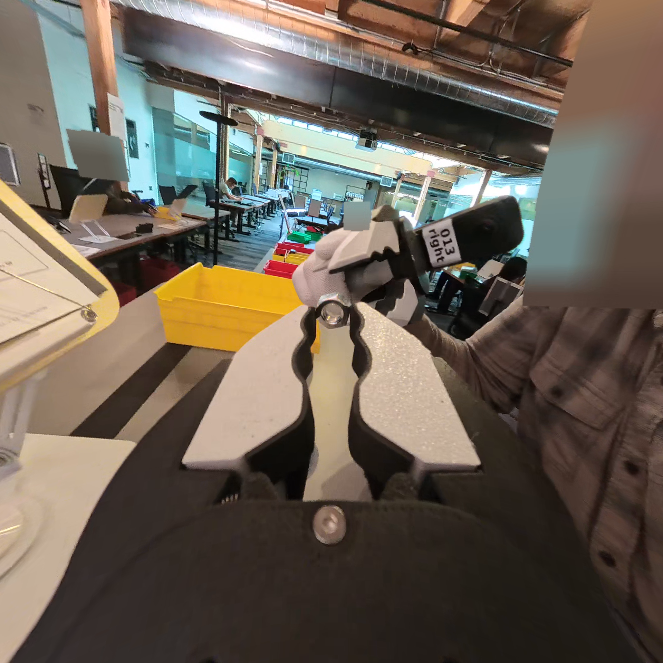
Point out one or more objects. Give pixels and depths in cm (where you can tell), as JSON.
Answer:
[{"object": "yellow bin", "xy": [222, 305]}, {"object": "silver hex nut", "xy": [334, 309], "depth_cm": 13.4}]

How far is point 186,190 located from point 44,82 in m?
3.93

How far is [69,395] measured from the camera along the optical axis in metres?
0.37

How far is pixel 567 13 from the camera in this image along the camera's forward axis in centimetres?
276.5

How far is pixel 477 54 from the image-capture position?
3276 millimetres

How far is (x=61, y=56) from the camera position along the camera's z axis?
4.50m

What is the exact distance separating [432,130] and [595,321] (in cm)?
462.0

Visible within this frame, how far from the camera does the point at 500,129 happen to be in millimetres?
3801

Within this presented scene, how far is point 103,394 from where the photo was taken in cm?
38.6

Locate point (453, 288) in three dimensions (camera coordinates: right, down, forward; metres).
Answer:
(1.747, -0.612, 3.992)

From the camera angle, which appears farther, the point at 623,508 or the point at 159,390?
the point at 159,390

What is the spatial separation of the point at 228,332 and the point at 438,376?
18.80 inches

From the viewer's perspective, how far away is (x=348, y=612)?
40mm

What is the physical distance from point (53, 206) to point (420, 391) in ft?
19.62

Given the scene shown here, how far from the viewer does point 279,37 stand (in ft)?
9.24

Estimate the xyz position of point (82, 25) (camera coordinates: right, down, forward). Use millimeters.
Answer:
(-3978, -4887, 4441)

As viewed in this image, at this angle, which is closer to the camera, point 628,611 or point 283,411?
point 283,411

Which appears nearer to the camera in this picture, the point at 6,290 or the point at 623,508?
the point at 6,290
